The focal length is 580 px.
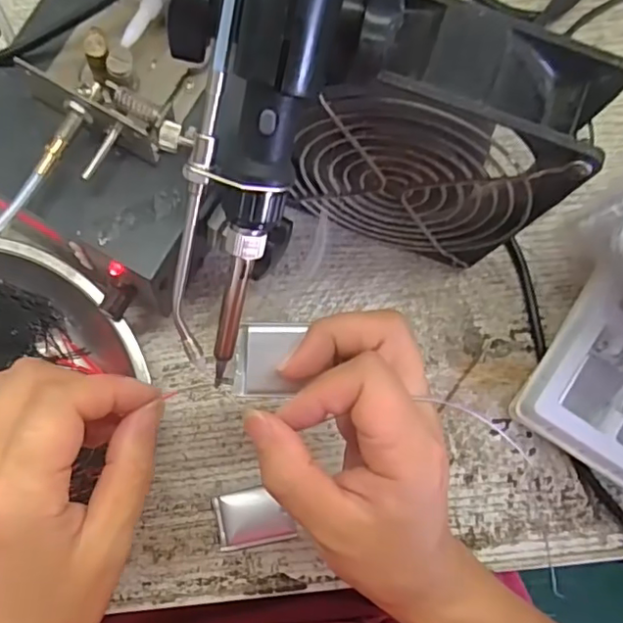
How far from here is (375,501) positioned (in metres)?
0.211

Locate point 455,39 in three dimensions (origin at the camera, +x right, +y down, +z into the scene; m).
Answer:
(0.048, -0.093, 0.236)

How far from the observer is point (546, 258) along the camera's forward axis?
35.4 cm

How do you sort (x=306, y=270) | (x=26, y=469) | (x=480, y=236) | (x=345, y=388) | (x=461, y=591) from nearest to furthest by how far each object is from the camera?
(x=26, y=469)
(x=345, y=388)
(x=461, y=591)
(x=480, y=236)
(x=306, y=270)

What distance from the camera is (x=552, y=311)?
34.9 centimetres

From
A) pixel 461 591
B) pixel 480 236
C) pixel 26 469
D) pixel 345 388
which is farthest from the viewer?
pixel 480 236

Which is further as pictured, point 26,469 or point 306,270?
point 306,270

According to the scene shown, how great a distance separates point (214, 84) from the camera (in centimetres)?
17.8

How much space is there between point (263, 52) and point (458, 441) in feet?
0.754

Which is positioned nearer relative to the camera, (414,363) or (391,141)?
(414,363)

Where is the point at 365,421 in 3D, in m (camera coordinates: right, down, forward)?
(0.018, 0.040, 0.207)

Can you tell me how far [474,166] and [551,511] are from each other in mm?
190

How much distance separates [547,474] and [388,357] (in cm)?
16.0

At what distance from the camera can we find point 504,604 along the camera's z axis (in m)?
0.248

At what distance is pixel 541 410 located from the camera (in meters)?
0.309

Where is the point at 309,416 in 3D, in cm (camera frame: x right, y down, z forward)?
(-0.2, 4.0, 21.5)

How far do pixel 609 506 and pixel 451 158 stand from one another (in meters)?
0.207

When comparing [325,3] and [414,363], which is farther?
[414,363]

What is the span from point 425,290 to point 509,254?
5.0 centimetres

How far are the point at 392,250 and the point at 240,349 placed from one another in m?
0.143

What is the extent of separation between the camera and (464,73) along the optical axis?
234 mm

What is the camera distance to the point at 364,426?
0.208 meters

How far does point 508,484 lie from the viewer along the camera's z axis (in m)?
0.323
